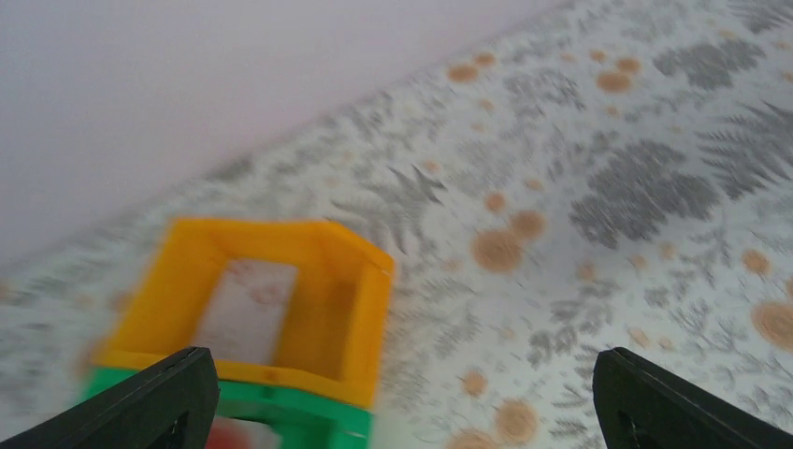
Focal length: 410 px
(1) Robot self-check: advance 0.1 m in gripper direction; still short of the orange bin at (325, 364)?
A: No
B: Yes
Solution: B
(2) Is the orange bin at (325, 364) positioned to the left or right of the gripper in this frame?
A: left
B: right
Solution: A
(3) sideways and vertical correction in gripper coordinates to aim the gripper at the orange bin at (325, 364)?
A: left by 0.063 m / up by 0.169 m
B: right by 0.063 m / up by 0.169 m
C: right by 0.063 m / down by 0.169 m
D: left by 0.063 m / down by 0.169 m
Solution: D
